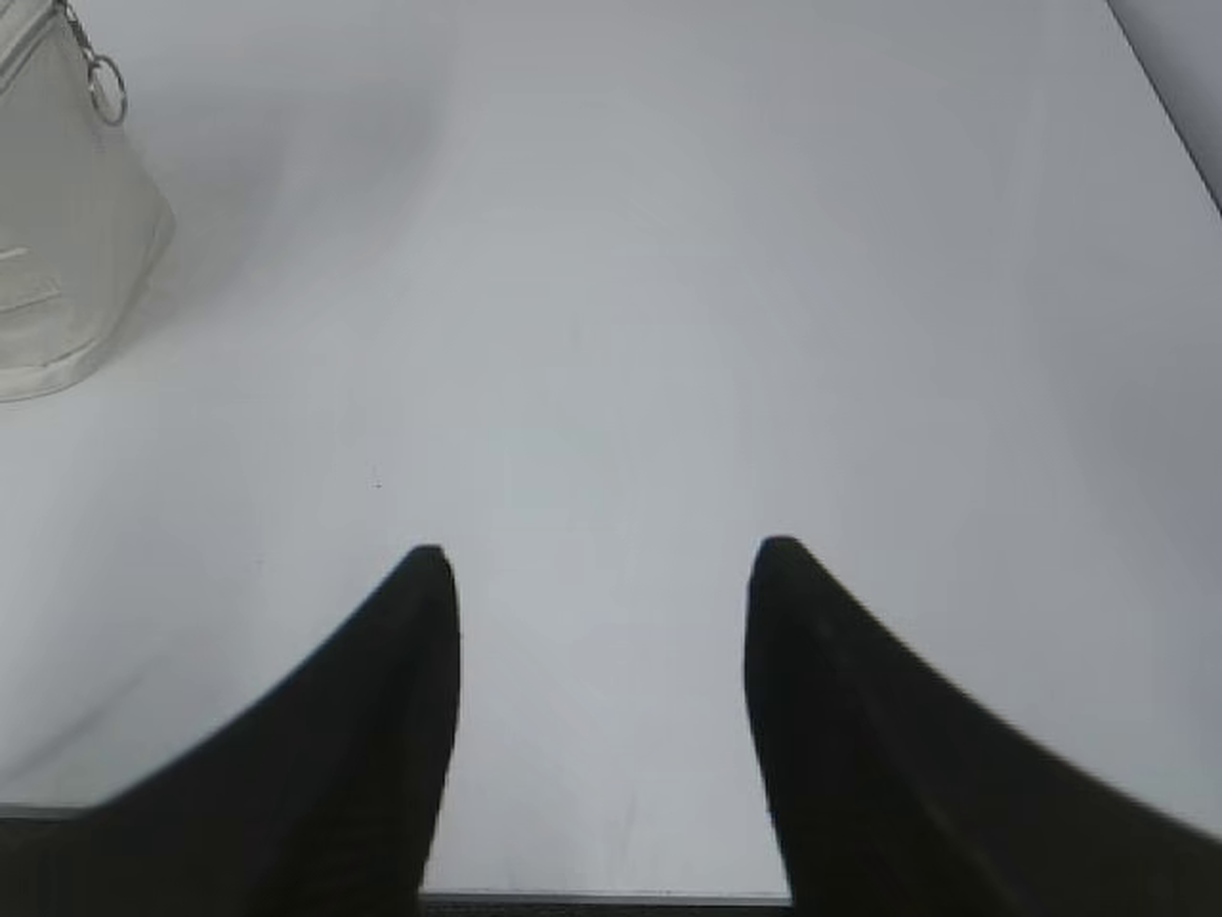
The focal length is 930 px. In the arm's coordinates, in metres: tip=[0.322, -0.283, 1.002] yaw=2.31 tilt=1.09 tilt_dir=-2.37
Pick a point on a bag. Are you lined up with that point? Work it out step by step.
Bag: pixel (60, 249)
Spot straight below the gripper: below the image
Error right in the image ~ -0.232 m
Error up in the image ~ 0.250 m
Image right, in the arm's axes = (cos(yaw), sin(yaw)) = (cos(2.31), sin(2.31)) = (-0.674, 0.739)
Image up, in the arm's axes = (-sin(yaw), cos(yaw)) = (-0.739, -0.674)
Move = error right * image right + error up * image up = -0.232 * (-0.674, 0.739) + 0.250 * (-0.739, -0.674) = (-0.028, -0.340) m
Goal = tip + move = (0.322, -0.283) + (-0.028, -0.340) = (0.294, -0.623) m
Distance to move = sqrt((-0.028)**2 + (-0.340)**2) = 0.341 m
Lined up (within 0.02 m)? 0.341 >= 0.02, so no
